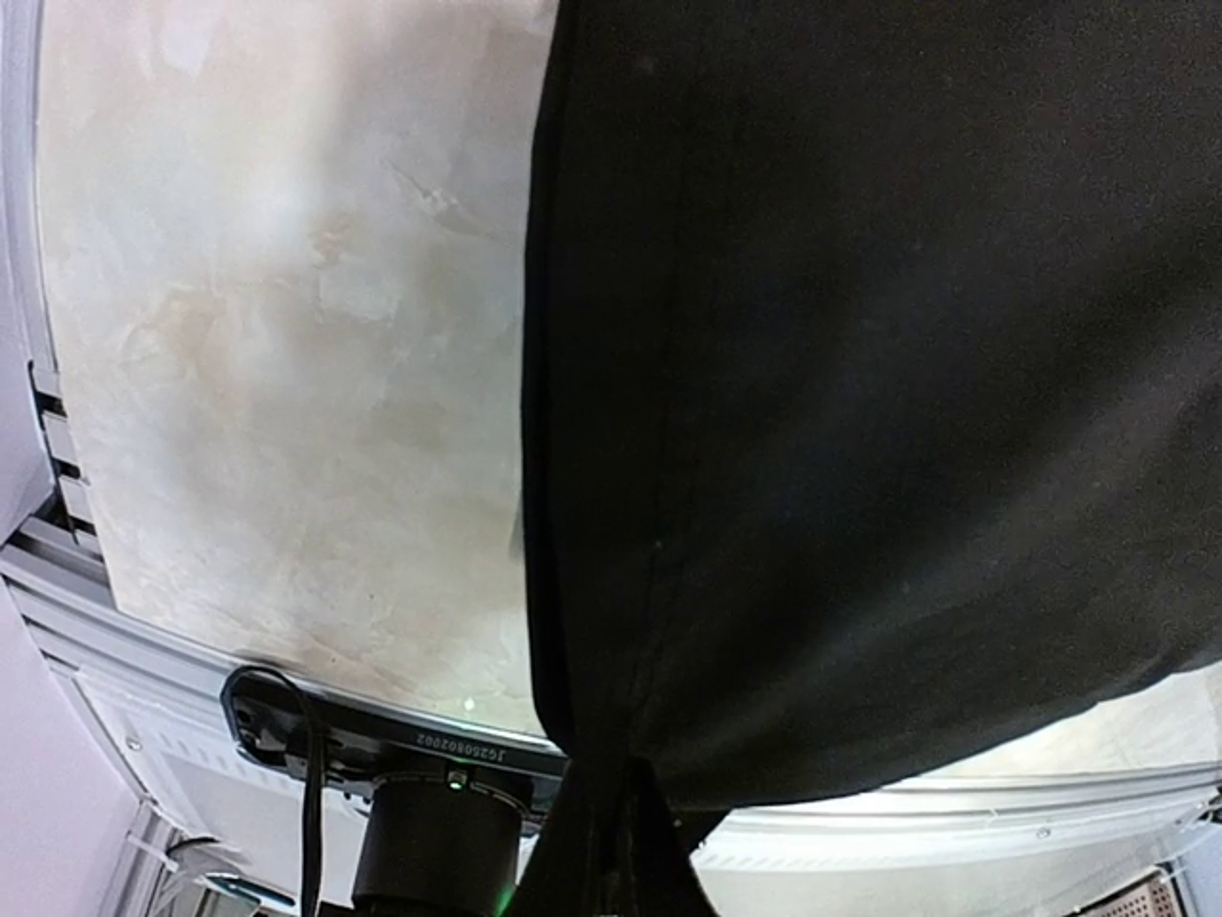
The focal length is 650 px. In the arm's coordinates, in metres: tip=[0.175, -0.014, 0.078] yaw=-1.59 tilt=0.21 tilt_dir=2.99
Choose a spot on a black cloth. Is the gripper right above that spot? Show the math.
Black cloth: pixel (860, 383)
Where the gripper would land: (617, 501)
Gap right in the picture ≈ 0.051 m
Gap up in the picture ≈ 0.031 m
Picture right, in the arm's axes = (cos(yaw), sin(yaw)) = (cos(-1.59), sin(-1.59)) = (-0.019, -1.000)
Picture up, in the arm's axes = (-sin(yaw), cos(yaw)) = (1.000, -0.019)
Move = gap right × picture right + gap up × picture up = 0.051 × (-0.019, -1.000) + 0.031 × (1.000, -0.019) = (0.030, -0.052) m
New position = tip + move = (0.175, -0.014) + (0.030, -0.052) = (0.205, -0.066) m
Distance to move = √(0.030² + (-0.052)²) = 0.060 m
Lined up (within 0.02 m)? 0.060 ≥ 0.02, so no
